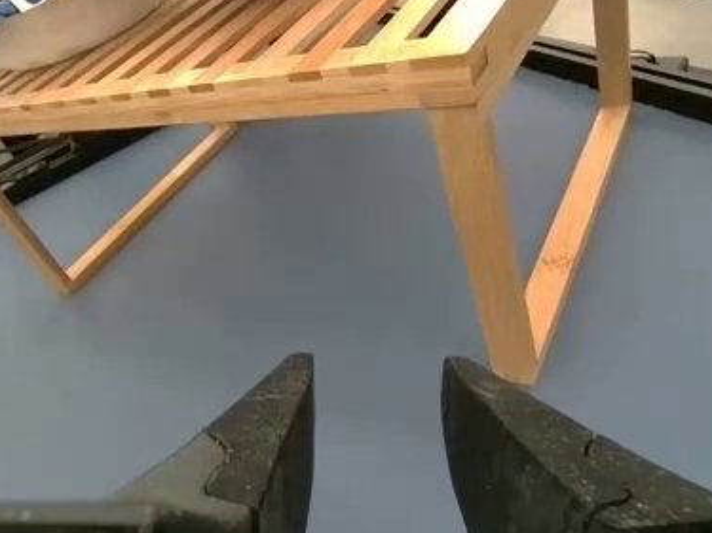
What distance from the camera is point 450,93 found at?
0.205 m

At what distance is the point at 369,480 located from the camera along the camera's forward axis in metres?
0.265

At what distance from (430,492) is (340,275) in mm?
163

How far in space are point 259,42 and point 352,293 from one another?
0.508 feet

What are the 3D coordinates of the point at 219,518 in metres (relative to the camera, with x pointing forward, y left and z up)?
(0.053, 0.012, -0.022)

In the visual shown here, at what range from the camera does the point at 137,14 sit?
1.226 feet

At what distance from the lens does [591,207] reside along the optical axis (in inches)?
13.59

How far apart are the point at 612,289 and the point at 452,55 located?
0.546 ft

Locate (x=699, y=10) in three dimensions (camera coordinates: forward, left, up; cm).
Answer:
(153.6, -83.8, 62.7)

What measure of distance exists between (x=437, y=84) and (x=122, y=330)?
319 millimetres

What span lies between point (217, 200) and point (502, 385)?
464 millimetres

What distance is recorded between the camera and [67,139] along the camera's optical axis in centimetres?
72.1

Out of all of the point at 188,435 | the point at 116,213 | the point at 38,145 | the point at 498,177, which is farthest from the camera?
the point at 38,145

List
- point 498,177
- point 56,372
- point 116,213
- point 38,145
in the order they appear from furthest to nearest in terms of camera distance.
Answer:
point 38,145 > point 116,213 > point 56,372 > point 498,177

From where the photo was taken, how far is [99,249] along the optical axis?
0.519 meters

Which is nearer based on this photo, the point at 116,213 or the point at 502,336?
the point at 502,336

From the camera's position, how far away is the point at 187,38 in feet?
1.055

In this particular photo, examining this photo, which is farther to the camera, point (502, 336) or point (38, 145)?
point (38, 145)

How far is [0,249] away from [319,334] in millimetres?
435

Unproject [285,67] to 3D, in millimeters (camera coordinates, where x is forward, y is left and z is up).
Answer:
(239, 28, 78)

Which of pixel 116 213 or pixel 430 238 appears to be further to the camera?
pixel 116 213

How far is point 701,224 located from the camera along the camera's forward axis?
0.323m

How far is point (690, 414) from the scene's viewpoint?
24.6 cm
